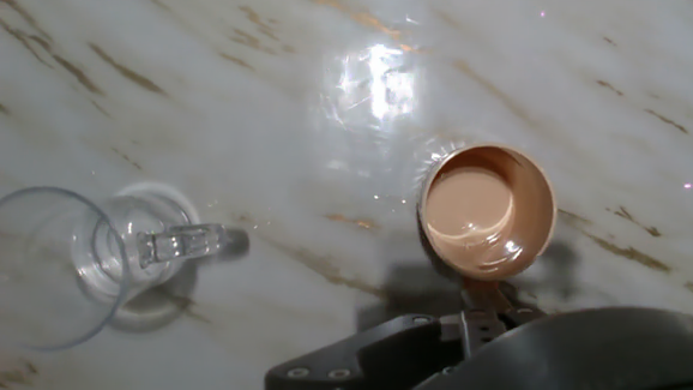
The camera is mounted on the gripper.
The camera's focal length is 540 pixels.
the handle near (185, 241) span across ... 2.3 cm
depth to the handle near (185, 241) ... 36.0 cm
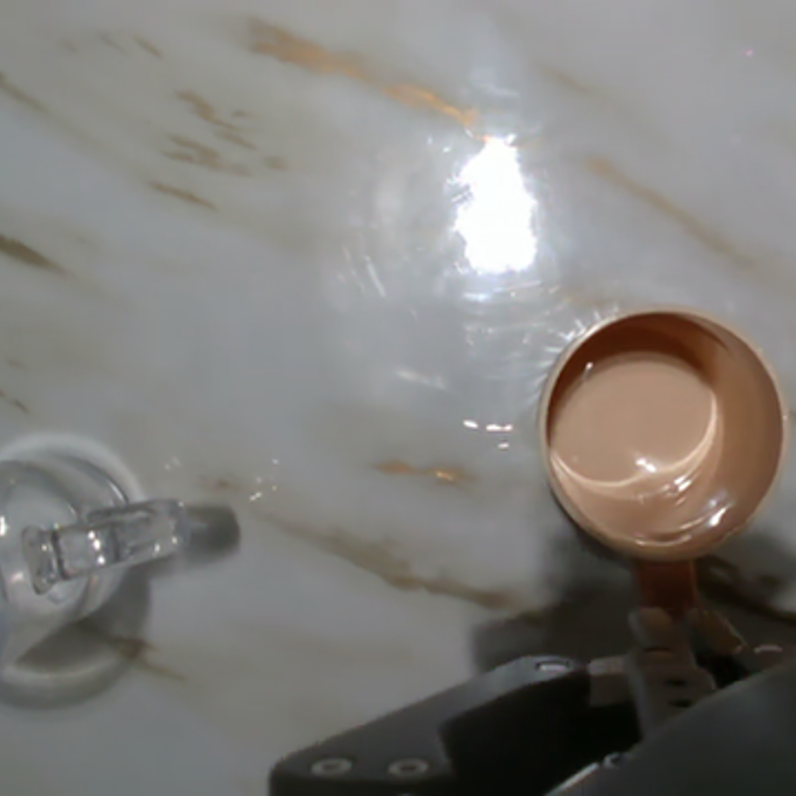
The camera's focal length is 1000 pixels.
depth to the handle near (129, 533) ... 35.9 cm
